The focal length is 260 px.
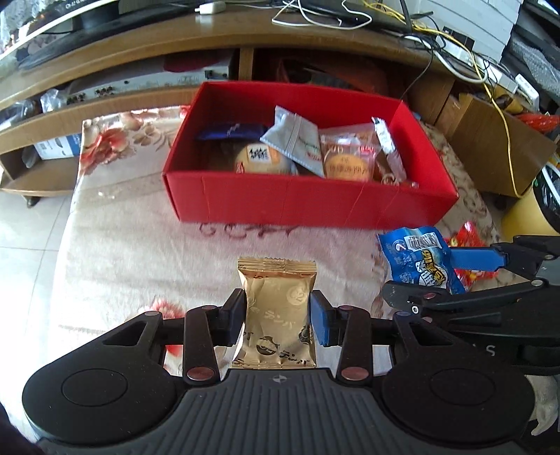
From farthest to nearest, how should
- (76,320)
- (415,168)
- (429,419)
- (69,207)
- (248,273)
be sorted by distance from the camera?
(69,207) → (415,168) → (76,320) → (248,273) → (429,419)

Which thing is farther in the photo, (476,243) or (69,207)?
(69,207)

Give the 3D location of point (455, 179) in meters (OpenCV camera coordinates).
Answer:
(0.275, -0.089, 0.335)

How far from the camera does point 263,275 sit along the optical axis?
0.506ft

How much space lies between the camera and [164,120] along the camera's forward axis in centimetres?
33.8

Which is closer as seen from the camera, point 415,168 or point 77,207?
point 77,207

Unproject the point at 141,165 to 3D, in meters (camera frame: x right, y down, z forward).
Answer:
(-0.176, -0.090, 0.292)

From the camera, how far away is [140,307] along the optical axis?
0.203 meters

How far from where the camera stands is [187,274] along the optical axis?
0.226 meters

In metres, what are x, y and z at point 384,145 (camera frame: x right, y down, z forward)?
(0.123, -0.108, 0.279)

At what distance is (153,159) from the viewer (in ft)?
0.982

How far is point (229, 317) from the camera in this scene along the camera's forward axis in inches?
4.27

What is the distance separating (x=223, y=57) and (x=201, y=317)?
0.412 m

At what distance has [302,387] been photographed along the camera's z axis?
0.056 m

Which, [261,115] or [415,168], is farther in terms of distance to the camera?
[261,115]

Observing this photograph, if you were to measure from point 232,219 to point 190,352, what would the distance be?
0.188 meters

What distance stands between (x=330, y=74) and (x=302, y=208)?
320 mm

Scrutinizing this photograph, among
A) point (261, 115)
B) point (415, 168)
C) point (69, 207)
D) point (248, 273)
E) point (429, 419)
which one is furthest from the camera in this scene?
point (69, 207)

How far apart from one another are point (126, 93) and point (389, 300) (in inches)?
17.00

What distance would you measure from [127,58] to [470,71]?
2.097ft

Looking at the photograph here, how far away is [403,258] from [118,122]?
424mm

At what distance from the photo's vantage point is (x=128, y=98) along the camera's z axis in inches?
12.06

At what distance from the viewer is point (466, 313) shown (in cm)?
10.1
